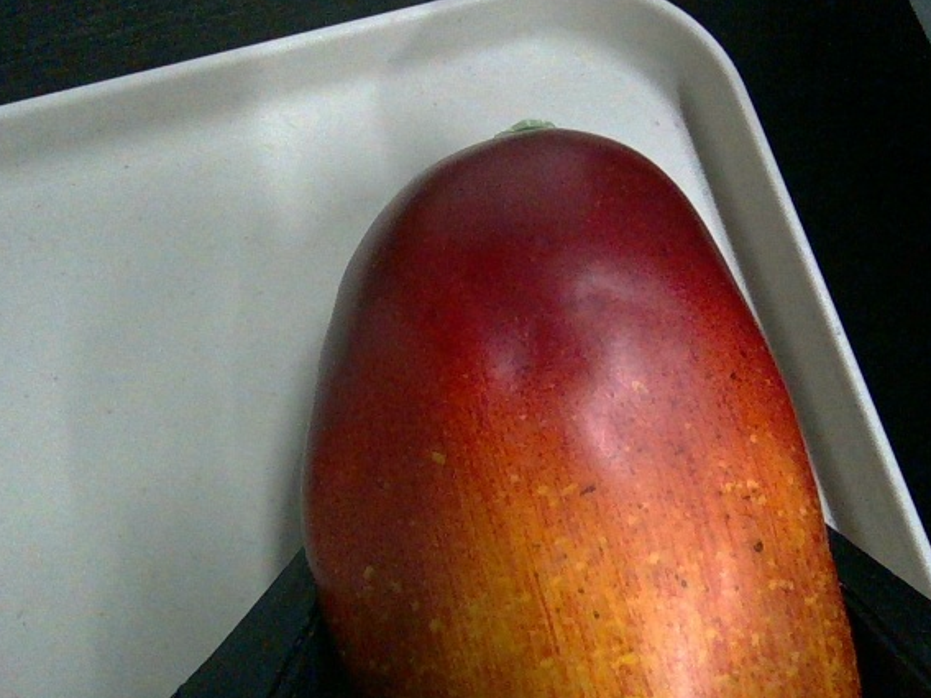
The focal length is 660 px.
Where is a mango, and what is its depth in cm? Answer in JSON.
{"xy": [570, 439], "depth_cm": 6.2}
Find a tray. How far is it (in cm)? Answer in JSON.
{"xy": [128, 276], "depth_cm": 12.1}
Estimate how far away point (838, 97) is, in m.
0.130
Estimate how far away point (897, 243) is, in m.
0.123
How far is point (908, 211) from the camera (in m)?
0.125
